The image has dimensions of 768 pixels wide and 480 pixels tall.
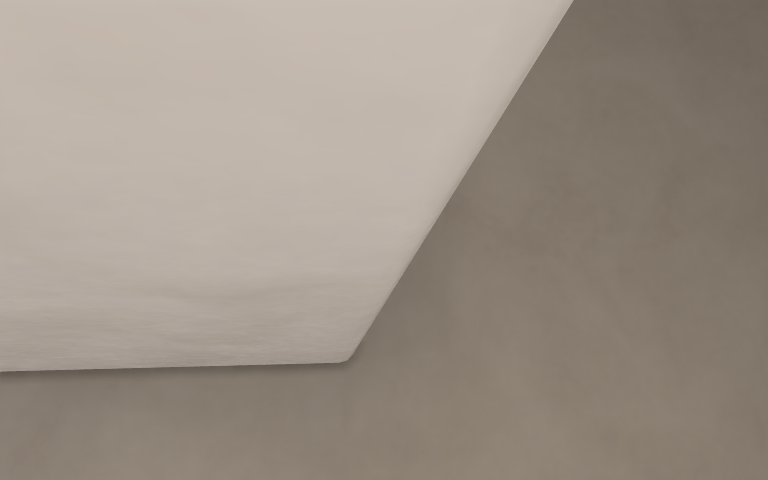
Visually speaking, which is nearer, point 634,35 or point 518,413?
point 518,413

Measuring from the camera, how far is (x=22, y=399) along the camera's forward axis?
177.0 centimetres

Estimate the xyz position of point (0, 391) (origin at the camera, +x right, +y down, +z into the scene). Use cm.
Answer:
(-113.8, 44.9, 176.9)

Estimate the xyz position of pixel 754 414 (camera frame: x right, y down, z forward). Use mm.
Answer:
(1247, 587, 2007)

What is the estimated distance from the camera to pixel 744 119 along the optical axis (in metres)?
2.34

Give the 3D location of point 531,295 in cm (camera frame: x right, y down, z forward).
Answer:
(50.4, 19.0, 203.8)

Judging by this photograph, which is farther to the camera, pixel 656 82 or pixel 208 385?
pixel 656 82

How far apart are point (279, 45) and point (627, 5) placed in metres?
2.56

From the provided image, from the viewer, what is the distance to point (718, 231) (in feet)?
7.18

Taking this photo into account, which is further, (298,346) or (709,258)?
(709,258)

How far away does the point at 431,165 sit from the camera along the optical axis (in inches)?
15.60

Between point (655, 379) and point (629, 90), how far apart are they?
3.599 ft

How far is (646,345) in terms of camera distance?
2.03 meters

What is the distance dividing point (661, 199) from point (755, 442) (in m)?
0.88

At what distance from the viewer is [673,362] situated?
2.03m

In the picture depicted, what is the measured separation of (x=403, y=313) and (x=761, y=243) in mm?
1362

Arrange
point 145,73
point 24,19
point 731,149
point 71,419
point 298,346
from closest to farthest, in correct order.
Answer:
point 24,19
point 145,73
point 298,346
point 71,419
point 731,149

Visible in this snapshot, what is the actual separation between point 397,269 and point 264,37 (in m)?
0.47

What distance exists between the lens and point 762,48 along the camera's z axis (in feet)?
8.04

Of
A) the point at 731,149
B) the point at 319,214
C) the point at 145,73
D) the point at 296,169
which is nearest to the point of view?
the point at 145,73

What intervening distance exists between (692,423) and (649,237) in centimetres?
64.4

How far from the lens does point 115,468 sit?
1.75 m

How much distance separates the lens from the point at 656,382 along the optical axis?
2000 mm
